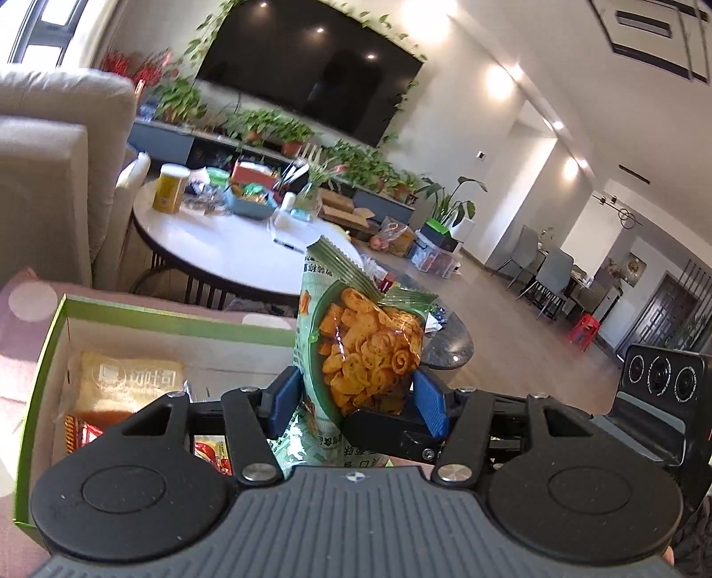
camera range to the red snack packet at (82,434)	15.3 cm
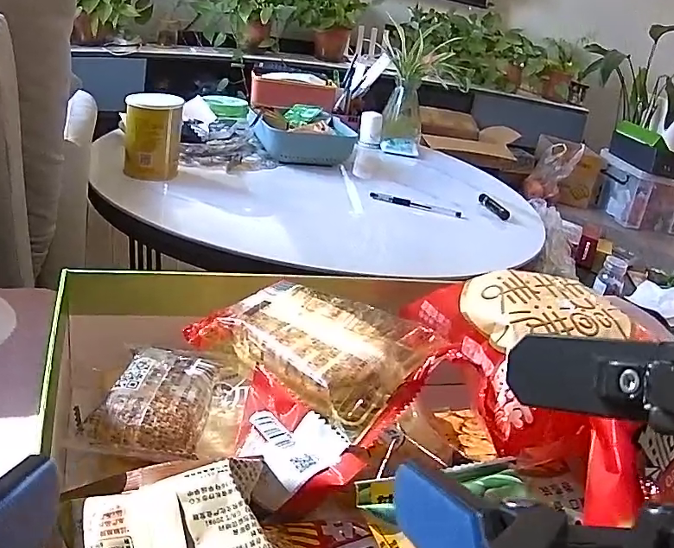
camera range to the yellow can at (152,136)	85.3 cm
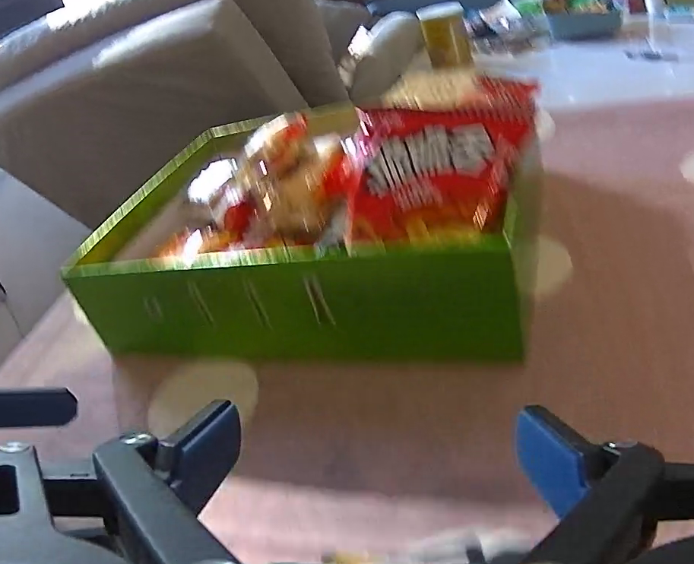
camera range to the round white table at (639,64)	74.8 cm
